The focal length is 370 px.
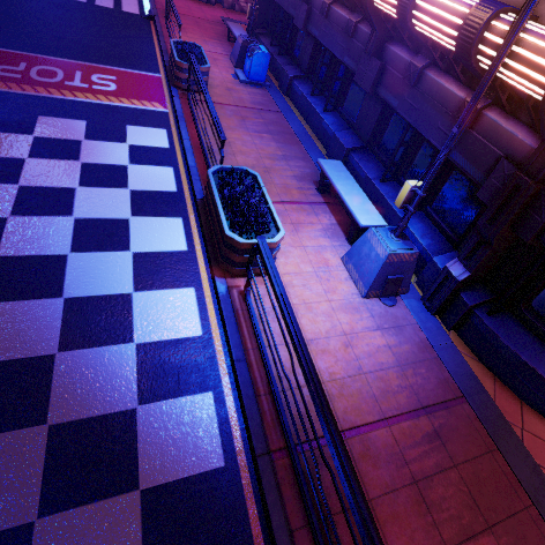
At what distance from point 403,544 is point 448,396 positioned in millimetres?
2222

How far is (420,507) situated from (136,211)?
21.5 ft

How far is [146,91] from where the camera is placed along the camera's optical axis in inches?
433

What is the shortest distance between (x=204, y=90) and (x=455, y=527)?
363 inches

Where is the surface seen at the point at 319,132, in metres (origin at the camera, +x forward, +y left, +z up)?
(11.10, -1.48, 4.42)

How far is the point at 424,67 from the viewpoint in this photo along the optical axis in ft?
22.5

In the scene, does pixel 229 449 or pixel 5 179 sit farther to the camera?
pixel 5 179

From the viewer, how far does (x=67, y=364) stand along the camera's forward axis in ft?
16.8

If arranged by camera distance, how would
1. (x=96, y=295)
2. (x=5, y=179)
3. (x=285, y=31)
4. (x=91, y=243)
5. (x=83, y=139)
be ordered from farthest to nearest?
(x=285, y=31) → (x=83, y=139) → (x=5, y=179) → (x=91, y=243) → (x=96, y=295)

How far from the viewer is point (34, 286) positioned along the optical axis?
18.9 ft

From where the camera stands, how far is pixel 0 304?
5470mm

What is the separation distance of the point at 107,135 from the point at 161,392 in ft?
21.6

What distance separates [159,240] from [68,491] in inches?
154

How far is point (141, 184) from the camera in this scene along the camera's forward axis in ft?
26.1

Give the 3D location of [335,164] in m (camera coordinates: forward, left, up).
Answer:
(8.69, -1.55, 2.66)

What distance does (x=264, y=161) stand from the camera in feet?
31.0

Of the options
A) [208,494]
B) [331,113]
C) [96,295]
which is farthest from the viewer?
[331,113]

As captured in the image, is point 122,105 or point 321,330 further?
point 122,105

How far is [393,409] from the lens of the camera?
5426 millimetres

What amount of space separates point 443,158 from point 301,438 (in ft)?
14.7

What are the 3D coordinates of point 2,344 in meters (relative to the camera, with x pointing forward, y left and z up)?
(5.11, 3.35, -0.86)

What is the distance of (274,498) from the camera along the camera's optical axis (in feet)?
14.4

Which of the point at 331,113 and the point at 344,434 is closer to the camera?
the point at 344,434
